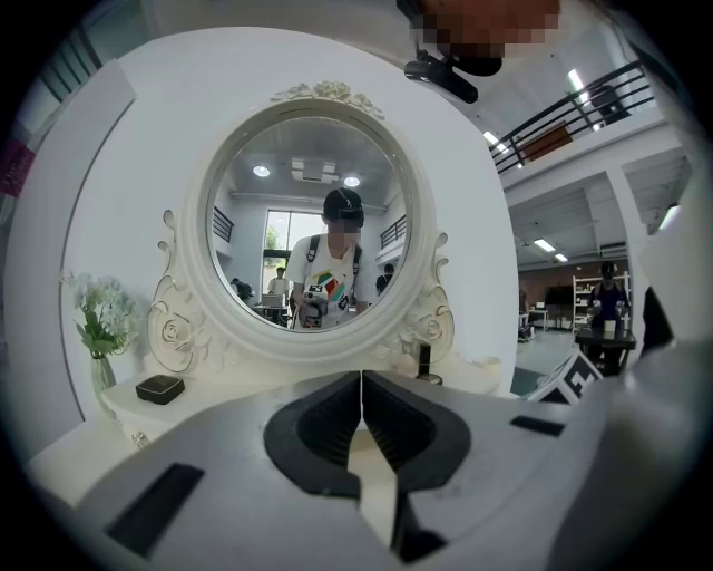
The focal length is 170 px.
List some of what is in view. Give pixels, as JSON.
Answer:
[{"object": "oval mirror", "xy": [324, 211]}]

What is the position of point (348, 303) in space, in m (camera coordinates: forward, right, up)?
(0.328, -0.021, -0.034)

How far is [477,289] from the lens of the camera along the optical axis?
1.460ft

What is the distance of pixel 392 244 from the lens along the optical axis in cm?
37.1

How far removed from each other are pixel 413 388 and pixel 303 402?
0.055 metres

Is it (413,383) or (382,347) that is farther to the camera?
(382,347)

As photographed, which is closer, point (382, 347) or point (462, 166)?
point (382, 347)

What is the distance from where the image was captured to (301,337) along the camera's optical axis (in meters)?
0.278

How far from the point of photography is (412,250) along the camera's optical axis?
1.167 ft

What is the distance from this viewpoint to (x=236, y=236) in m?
0.275

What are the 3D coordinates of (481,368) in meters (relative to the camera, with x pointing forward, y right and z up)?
(0.339, 0.306, -0.204)

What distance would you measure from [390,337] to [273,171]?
435mm

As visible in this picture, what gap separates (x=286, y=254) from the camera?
12.06 inches

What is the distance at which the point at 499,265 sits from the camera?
53.0 centimetres

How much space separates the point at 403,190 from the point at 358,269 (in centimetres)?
24.6

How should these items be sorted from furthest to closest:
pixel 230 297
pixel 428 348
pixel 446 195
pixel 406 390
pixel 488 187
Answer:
1. pixel 488 187
2. pixel 446 195
3. pixel 428 348
4. pixel 230 297
5. pixel 406 390

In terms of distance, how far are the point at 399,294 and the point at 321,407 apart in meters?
0.285

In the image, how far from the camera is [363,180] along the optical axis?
1.201ft
